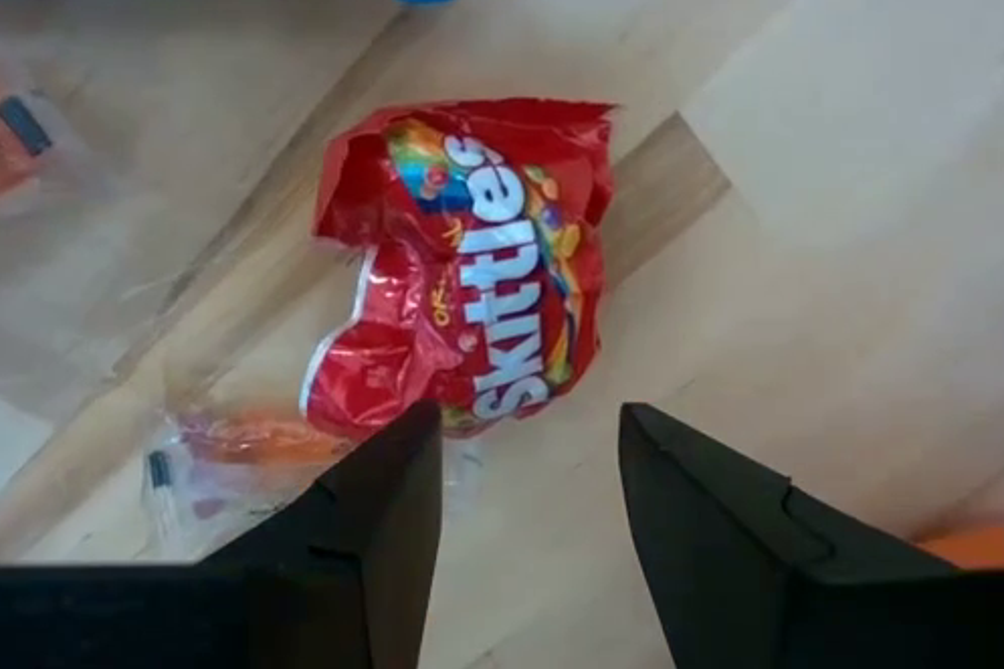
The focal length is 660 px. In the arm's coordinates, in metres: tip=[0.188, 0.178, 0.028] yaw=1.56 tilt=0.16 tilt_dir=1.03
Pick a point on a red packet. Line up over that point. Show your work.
Red packet: pixel (465, 186)
Going straight down, the gripper lands at: (524, 401)
Error right in the picture ≈ -0.009 m
Error up in the picture ≈ 0.039 m
Picture right, in the arm's axes = (cos(yaw), sin(yaw)) = (cos(1.56), sin(1.56)) = (0.011, 1.000)
Picture up, in the arm's axes = (-sin(yaw), cos(yaw)) = (-1.000, 0.011)
Move = error right × picture right + error up × picture up = -0.009 × (0.011, 1.000) + 0.039 × (-1.000, 0.011) = (-0.039, -0.009) m
New position = tip + move = (0.188, 0.178) + (-0.039, -0.009) = (0.149, 0.169) m
Distance to move = √((-0.039)² + (-0.009)²) = 0.040 m
Lined up before moving (within 0.02 m)? 0.040 ≥ 0.02, so no
